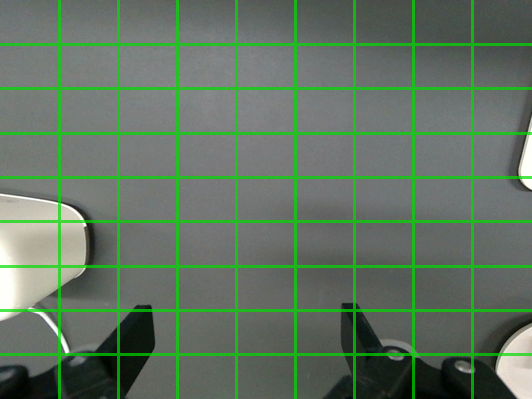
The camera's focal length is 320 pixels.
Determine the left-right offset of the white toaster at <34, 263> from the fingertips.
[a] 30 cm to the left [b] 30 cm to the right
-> [a]
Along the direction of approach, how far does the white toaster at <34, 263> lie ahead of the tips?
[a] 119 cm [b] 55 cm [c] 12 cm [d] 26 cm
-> [d]
